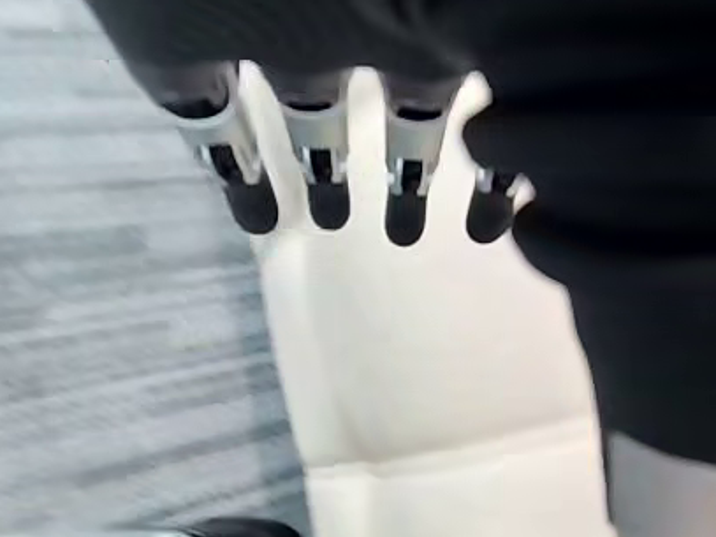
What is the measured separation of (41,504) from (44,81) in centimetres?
44.1

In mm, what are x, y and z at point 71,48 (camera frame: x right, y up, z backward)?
(-318, 242, -660)

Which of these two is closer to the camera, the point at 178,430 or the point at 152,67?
the point at 152,67

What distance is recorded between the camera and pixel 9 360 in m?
0.519

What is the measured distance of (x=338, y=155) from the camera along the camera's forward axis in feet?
0.471

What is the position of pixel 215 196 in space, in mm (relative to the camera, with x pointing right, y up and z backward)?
(-160, 79, -634)

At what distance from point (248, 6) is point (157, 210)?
0.582 metres

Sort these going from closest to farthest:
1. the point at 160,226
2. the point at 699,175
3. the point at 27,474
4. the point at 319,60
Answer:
the point at 699,175 → the point at 319,60 → the point at 27,474 → the point at 160,226

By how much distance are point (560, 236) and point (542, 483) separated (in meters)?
0.181

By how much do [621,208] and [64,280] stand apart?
0.598 meters

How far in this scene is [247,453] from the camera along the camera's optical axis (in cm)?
53.5

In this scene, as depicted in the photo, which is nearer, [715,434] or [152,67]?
[715,434]

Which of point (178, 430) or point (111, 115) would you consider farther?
point (111, 115)

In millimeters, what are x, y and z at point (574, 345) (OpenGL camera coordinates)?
(93, -33, -220)

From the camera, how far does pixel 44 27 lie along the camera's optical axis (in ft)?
2.170

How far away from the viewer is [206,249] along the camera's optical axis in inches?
23.91

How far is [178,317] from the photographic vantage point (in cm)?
57.1

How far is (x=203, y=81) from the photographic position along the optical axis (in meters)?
0.091

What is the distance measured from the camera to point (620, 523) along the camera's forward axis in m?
0.065

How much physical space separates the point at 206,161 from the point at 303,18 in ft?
0.246

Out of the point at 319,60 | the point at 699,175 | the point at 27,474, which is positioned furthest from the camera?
the point at 27,474

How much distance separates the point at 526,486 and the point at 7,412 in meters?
0.488

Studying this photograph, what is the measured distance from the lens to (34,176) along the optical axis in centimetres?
59.2
